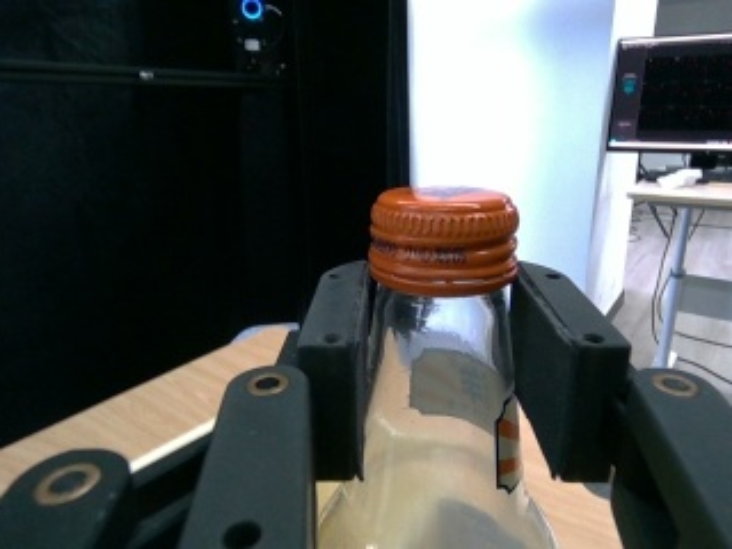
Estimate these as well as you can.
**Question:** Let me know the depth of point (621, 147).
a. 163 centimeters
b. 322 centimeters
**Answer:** a. 163 centimeters

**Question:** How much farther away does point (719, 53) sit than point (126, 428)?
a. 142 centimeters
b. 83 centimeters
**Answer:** b. 83 centimeters

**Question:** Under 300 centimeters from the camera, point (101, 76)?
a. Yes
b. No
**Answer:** a. Yes

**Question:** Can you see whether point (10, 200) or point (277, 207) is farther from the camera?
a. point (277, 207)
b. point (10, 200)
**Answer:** a. point (277, 207)

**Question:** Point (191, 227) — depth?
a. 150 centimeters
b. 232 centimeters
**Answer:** a. 150 centimeters

